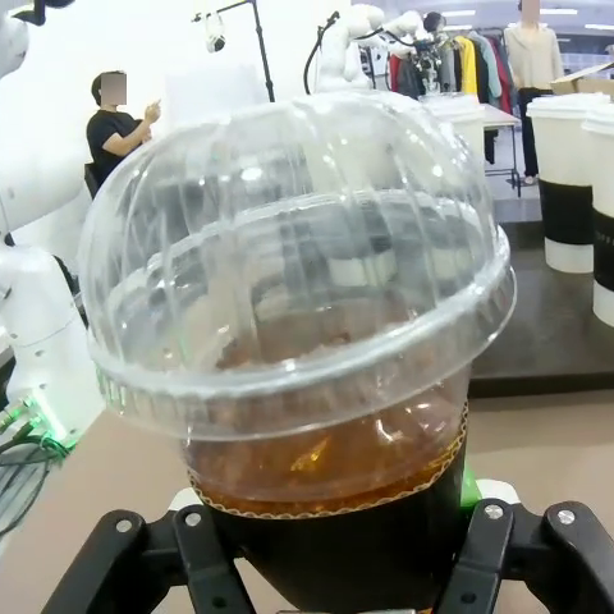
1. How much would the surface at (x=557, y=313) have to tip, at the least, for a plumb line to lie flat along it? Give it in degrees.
89
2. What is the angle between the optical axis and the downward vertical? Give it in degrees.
63
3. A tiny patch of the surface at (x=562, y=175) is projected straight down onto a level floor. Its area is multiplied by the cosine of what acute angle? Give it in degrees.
86
